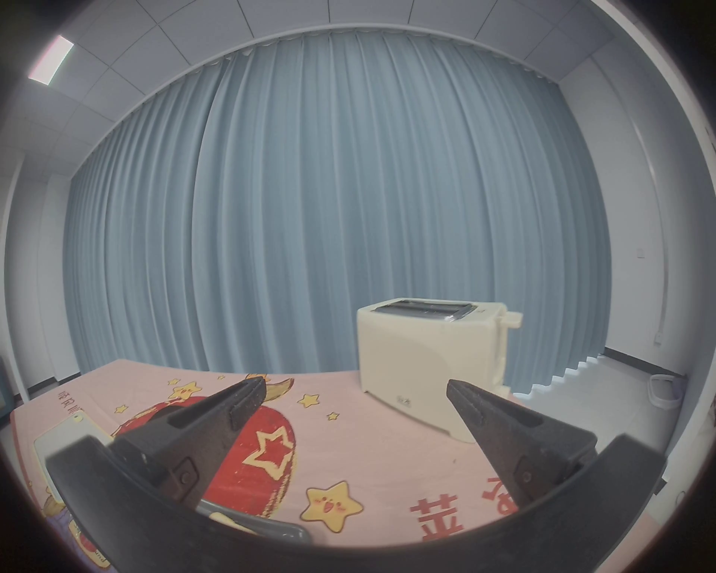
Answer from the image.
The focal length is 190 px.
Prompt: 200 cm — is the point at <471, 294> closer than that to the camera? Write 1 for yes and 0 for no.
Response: 1

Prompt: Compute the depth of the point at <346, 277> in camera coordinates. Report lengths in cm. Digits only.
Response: 88.3

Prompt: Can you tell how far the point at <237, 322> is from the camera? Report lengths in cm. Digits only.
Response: 89.3

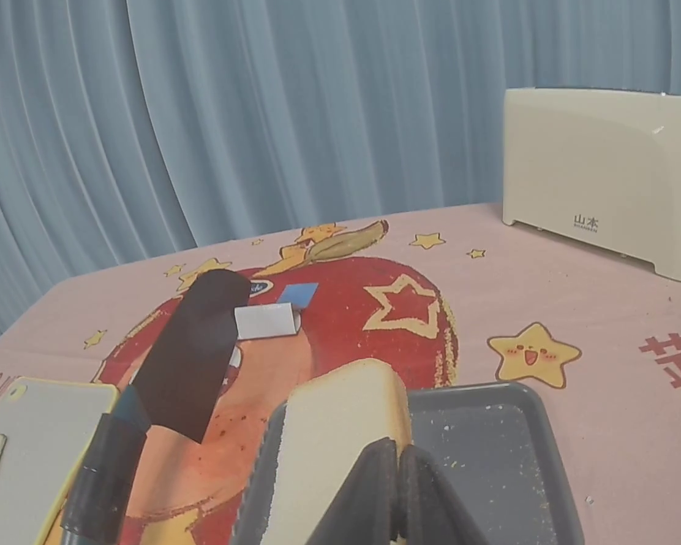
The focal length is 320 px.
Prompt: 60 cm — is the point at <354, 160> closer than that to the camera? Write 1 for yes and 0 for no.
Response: 0

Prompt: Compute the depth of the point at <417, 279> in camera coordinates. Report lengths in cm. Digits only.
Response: 29.8

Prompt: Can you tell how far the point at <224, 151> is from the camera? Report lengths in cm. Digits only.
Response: 92.9

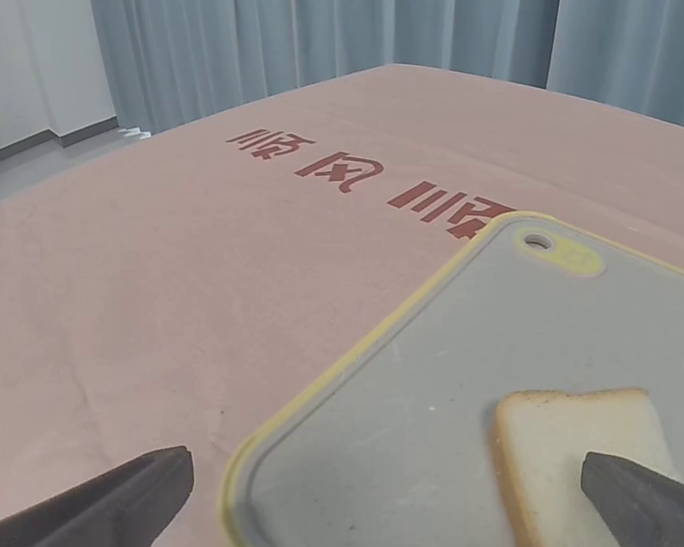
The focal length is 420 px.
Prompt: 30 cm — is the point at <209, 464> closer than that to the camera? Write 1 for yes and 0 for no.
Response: 1

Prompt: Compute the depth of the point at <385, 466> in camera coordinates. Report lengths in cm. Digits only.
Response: 11.0

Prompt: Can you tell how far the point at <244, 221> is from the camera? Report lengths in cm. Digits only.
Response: 22.1

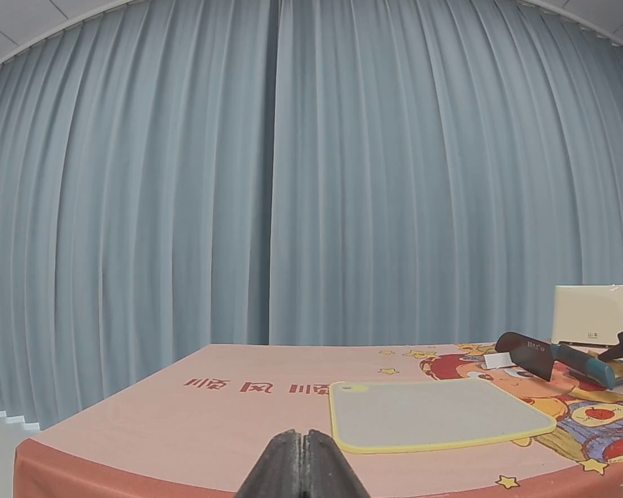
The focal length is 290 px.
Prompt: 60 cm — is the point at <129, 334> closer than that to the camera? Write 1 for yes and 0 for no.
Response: 0

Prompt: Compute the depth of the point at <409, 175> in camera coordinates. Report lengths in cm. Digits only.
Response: 129.5

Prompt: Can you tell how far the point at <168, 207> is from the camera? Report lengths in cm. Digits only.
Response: 129.2

